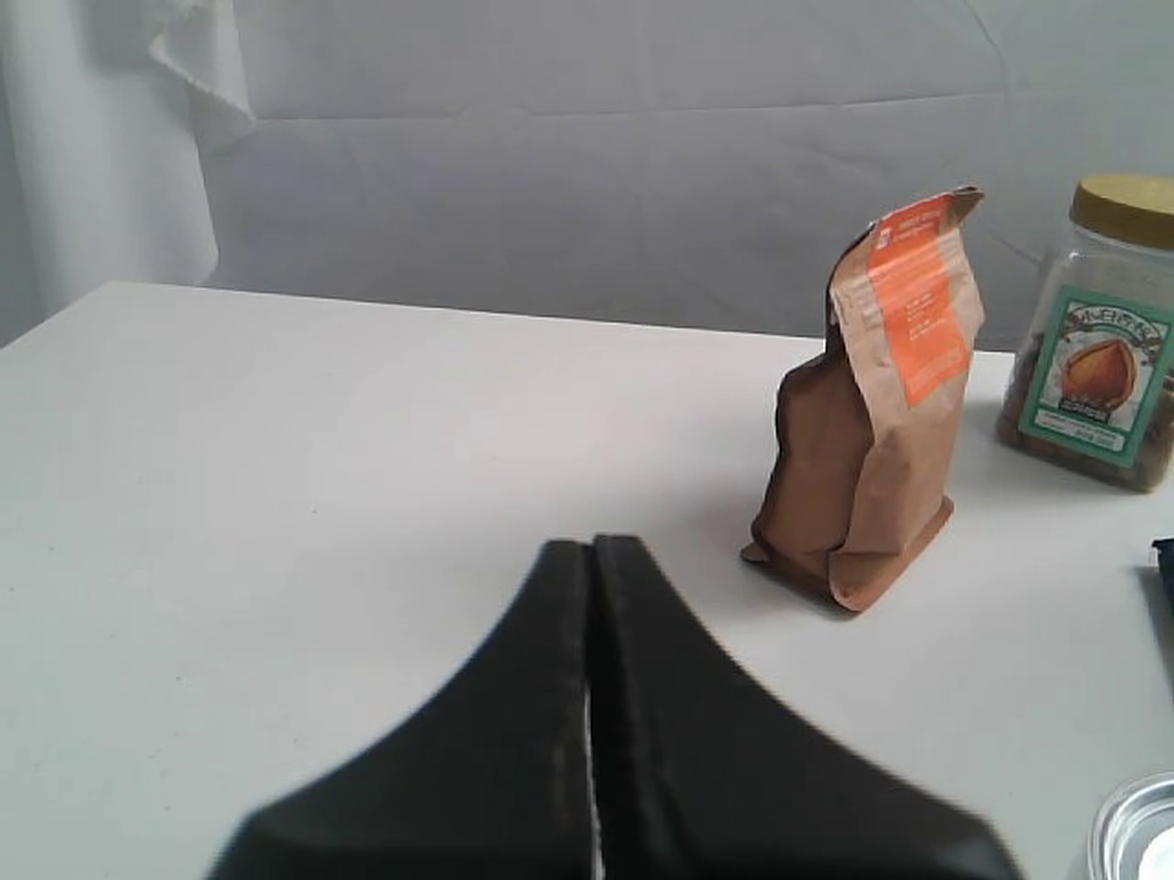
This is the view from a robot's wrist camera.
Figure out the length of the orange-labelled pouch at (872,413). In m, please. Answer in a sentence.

Lengthwise, the orange-labelled pouch at (872,413) comes in at around 0.18 m.

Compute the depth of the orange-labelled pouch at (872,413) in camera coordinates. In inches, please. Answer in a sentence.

The range from the camera to the orange-labelled pouch at (872,413) is 14 in.

